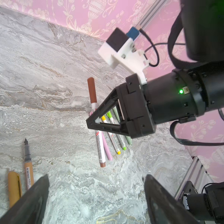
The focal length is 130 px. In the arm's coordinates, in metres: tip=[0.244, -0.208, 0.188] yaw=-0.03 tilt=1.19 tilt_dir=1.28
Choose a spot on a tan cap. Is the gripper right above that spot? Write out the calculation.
Tan cap: pixel (14, 187)
Going straight down, the gripper lands at: (37, 200)
Gap right in the image ≈ -0.040 m
Gap up in the image ≈ 0.013 m
Image right, in the arm's axes = (cos(yaw), sin(yaw)) = (cos(-0.03), sin(-0.03)) = (1.000, -0.030)
Image up, in the arm's axes = (-sin(yaw), cos(yaw)) = (0.030, 1.000)
Move = gap right · image right + gap up · image up = -0.040 · (1.000, -0.030) + 0.013 · (0.030, 1.000) = (-0.040, 0.014) m
Target = tip + move = (0.244, -0.208) + (-0.040, 0.014) = (0.204, -0.194) m
Length of the move = √((-0.040)² + 0.014²) = 0.042 m
Lined up (within 0.02 m)? 0.042 ≥ 0.02, so no
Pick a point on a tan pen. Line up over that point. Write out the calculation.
Tan pen: pixel (28, 170)
Going straight down, the gripper lands at: (37, 200)
Gap right in the image ≈ -0.027 m
Gap up in the image ≈ 0.037 m
Image right, in the arm's axes = (cos(yaw), sin(yaw)) = (cos(-0.03), sin(-0.03)) = (1.000, -0.030)
Image up, in the arm's axes = (-sin(yaw), cos(yaw)) = (0.030, 1.000)
Move = gap right · image right + gap up · image up = -0.027 · (1.000, -0.030) + 0.037 · (0.030, 1.000) = (-0.026, 0.038) m
Target = tip + move = (0.244, -0.208) + (-0.026, 0.038) = (0.218, -0.170) m
Length of the move = √((-0.026)² + 0.038²) = 0.046 m
Lined up before moving (within 0.02 m)? 0.046 ≥ 0.02, so no
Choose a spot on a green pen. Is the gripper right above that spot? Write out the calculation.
Green pen: pixel (120, 139)
Going straight down, the gripper lands at: (37, 200)
Gap right in the image ≈ 0.203 m
Gap up in the image ≈ 0.148 m
Image right, in the arm's axes = (cos(yaw), sin(yaw)) = (cos(-0.03), sin(-0.03)) = (1.000, -0.030)
Image up, in the arm's axes = (-sin(yaw), cos(yaw)) = (0.030, 1.000)
Move = gap right · image right + gap up · image up = 0.203 · (1.000, -0.030) + 0.148 · (0.030, 1.000) = (0.207, 0.142) m
Target = tip + move = (0.244, -0.208) + (0.207, 0.142) = (0.451, -0.066) m
Length of the move = √(0.207² + 0.142²) = 0.251 m
Lined up (within 0.02 m)? 0.251 ≥ 0.02, so no
